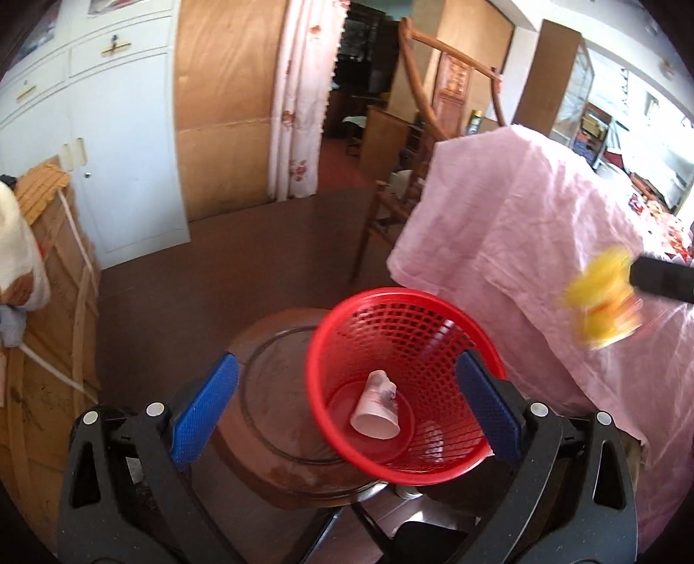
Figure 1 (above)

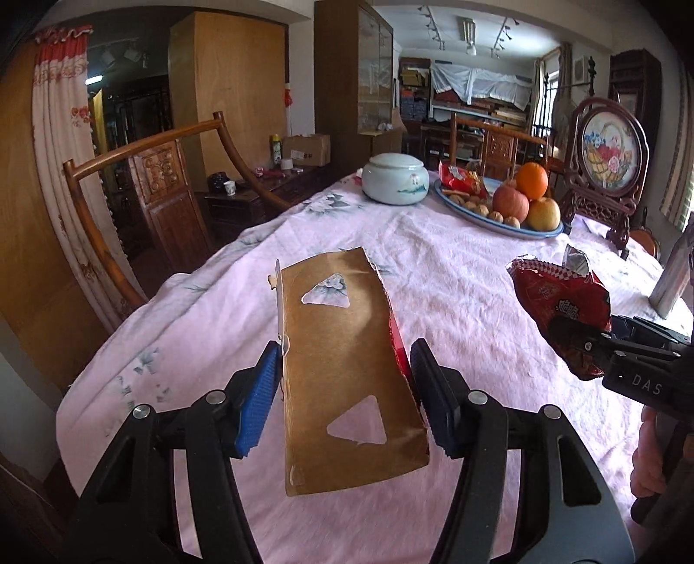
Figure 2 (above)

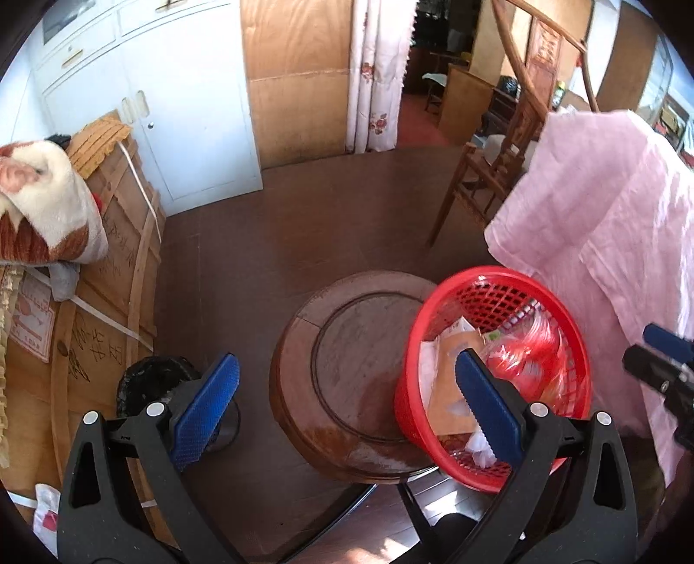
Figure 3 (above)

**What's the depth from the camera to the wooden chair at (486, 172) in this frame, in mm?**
The depth is 607 millimeters.

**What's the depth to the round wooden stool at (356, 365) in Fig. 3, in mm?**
Depth: 361 millimeters.

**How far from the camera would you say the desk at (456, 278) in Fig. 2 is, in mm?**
That's 308 millimeters.

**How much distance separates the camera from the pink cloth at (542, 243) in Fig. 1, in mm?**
The pink cloth at (542, 243) in Fig. 1 sits about 215 millimeters away.

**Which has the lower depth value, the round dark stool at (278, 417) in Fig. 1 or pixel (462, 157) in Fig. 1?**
The closer one is pixel (462, 157) in Fig. 1.

